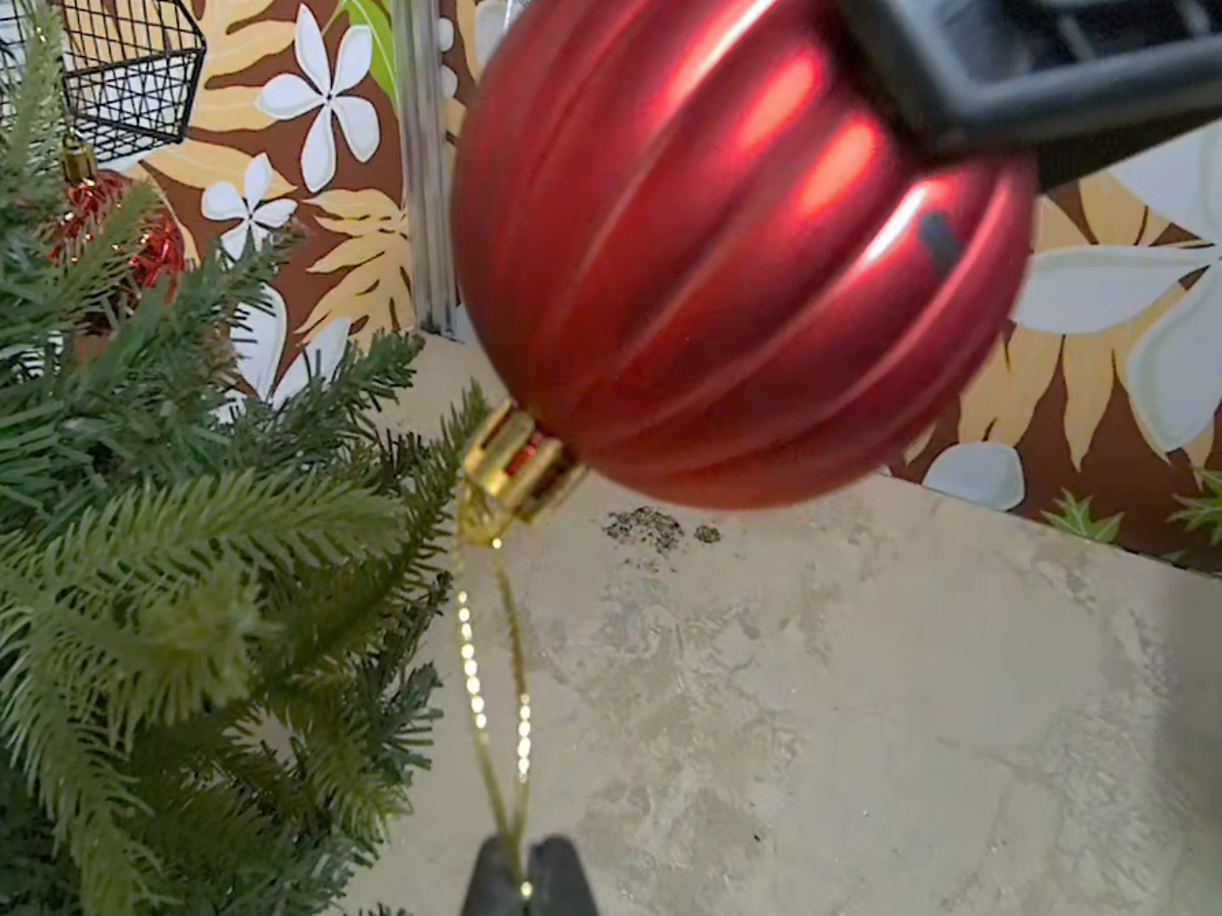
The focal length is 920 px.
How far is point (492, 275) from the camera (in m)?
0.09
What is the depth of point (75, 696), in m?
0.18
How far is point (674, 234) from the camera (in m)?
0.07
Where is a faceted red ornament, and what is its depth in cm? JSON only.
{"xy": [736, 290], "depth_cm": 7.2}
